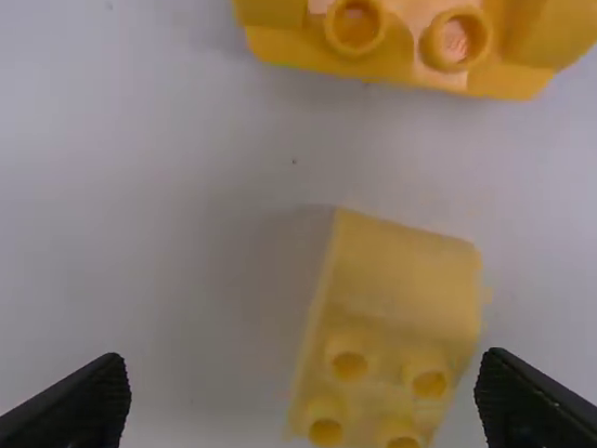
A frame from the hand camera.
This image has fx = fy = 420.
Camera-to-sloped yellow block seen at (390, 316) range? Use cm. Tell me briefly. Its depth is about 8.0cm.
I need to know which is nearer the camera, point (31, 97) or point (27, 427). Tell me briefly. Point (27, 427) is the nearer one.
What's the depth to point (388, 410)? Use cm. Tell me briefly. 8.6cm.
Need depth of point (526, 410) from the camera. Use cm. Tell me briefly. It's 7.4cm away.
Tell me the distance between the camera and point (344, 312). Use cm. Tell me briefly. 8.0cm from the camera.
